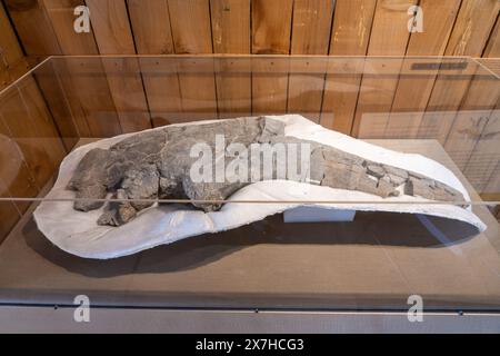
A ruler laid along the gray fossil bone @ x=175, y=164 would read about 115 centimetres.
